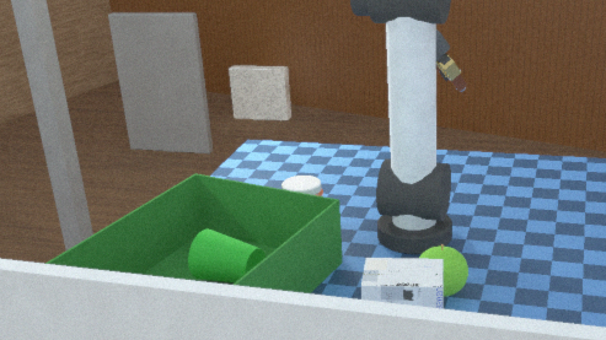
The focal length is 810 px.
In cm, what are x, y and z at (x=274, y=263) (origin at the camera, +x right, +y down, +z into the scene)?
(-4.2, 13.8, 119.2)

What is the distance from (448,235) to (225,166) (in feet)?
2.022

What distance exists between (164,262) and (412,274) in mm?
487

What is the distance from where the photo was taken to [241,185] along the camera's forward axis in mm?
1440

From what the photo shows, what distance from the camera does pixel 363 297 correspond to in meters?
1.144

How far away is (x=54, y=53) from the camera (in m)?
2.701

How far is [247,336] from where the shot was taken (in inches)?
29.45

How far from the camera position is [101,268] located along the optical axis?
1302mm

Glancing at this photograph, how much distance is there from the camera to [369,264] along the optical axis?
3.906ft

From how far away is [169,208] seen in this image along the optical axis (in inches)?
56.39

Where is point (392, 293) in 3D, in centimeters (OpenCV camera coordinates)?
(12.6, 17.5, 113.4)

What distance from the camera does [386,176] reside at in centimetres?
139.4

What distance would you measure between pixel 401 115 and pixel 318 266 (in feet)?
0.918

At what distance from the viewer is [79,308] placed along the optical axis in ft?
2.628

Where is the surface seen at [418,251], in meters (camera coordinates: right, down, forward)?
(0.199, 0.140, 1.394)

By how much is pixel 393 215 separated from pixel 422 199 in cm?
7.1
